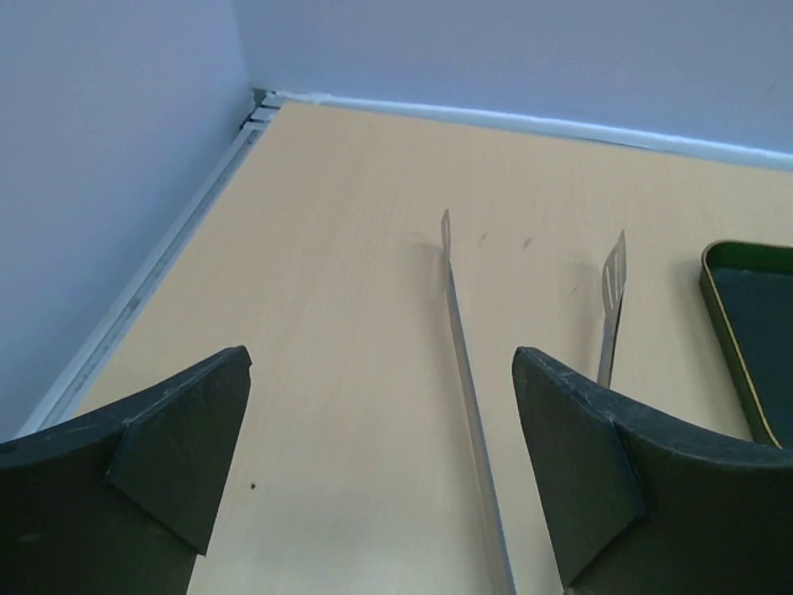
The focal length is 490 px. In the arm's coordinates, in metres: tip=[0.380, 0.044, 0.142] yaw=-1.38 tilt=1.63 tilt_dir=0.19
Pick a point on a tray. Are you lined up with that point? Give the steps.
Tray: at (747, 278)
Spot straight below the gripper: (381, 511)
Offset right in the image ~ 0.272 m
Offset up in the image ~ 0.168 m
Image right, in the arm's axes = (cos(yaw), sin(yaw)) = (cos(-1.38), sin(-1.38)) = (0.190, -0.982)
Image up, in the arm's axes = (-sin(yaw), cos(yaw)) = (0.982, 0.190)
Move = offset right * image right + offset up * image up = 0.272 * (0.190, -0.982) + 0.168 * (0.982, 0.190) = (0.217, -0.235) m
Target = tip + move = (0.380, 0.044) + (0.217, -0.235) = (0.597, -0.191) m
Distance to move = sqrt(0.217**2 + (-0.235)**2) = 0.320 m
Lined up (within 0.02 m)? 0.320 >= 0.02, so no
